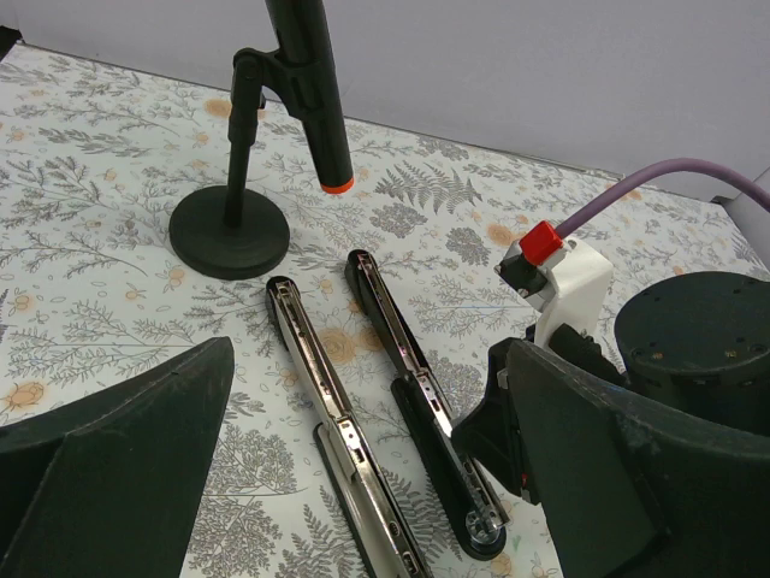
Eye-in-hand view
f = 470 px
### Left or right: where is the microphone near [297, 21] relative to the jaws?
left

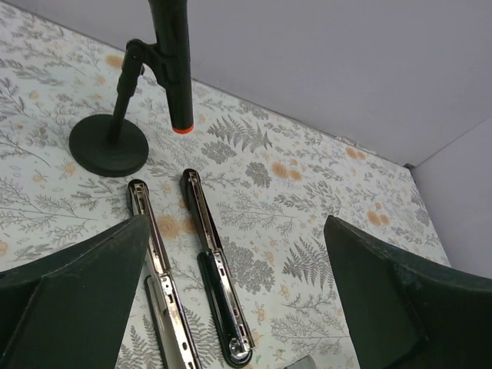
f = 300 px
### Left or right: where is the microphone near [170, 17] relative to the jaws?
left

